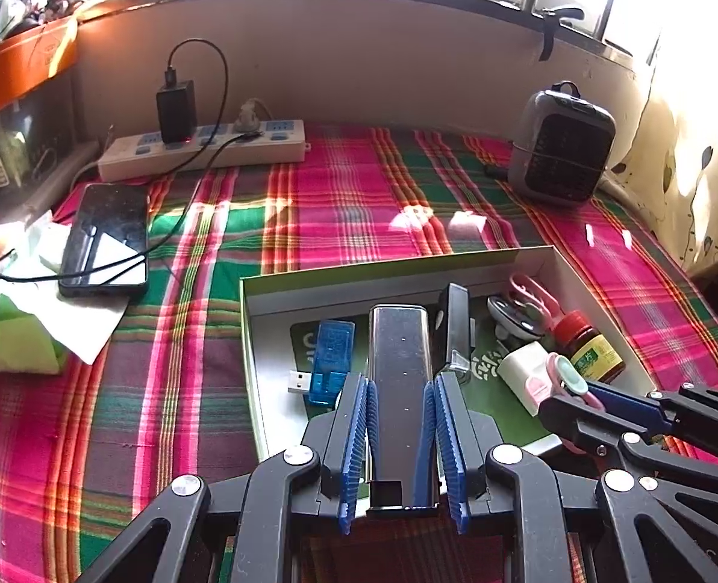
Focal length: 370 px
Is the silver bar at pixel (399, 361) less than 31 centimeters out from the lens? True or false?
True.
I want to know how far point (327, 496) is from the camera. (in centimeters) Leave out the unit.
7.4
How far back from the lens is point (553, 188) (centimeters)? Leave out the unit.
37.7
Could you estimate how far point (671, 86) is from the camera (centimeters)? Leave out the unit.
37.6
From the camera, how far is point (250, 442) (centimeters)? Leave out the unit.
18.5
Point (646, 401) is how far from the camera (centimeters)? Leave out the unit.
12.7
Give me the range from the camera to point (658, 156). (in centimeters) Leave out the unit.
45.3
